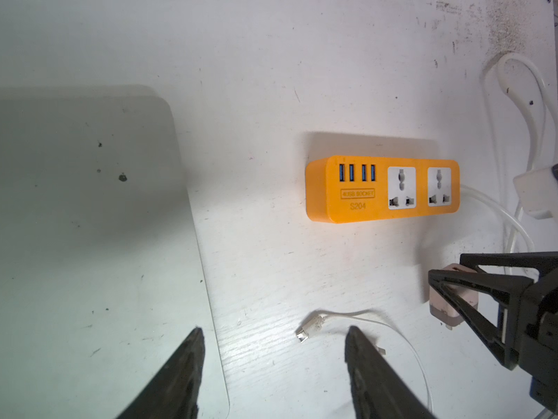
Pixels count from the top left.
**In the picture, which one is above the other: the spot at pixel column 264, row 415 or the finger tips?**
The finger tips

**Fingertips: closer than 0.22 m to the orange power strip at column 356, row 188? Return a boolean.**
True

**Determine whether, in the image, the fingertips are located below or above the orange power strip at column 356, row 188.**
Below

